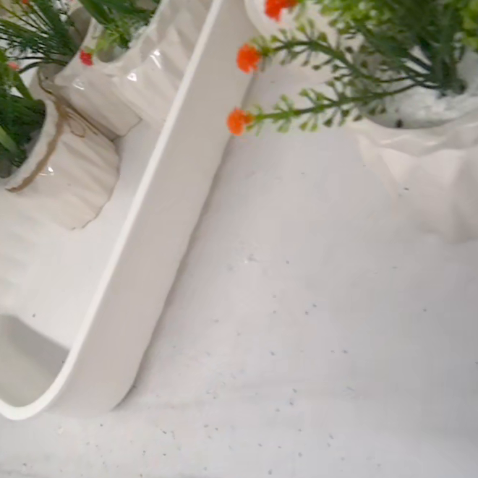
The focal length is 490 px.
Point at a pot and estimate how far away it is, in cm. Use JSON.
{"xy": [66, 176], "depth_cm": 41.8}
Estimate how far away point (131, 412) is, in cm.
33.6
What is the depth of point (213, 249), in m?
0.336
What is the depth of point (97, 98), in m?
0.432
